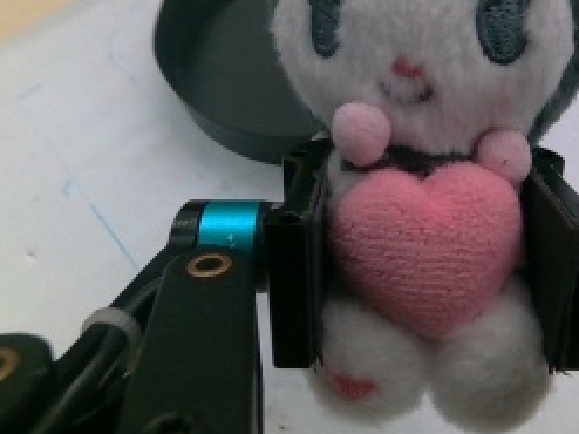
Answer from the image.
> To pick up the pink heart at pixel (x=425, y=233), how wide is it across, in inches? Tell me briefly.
Measured across, the pink heart at pixel (x=425, y=233) comes to 1.0 inches.
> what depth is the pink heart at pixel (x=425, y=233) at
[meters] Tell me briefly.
The pink heart at pixel (x=425, y=233) has a depth from the camera of 0.067 meters.
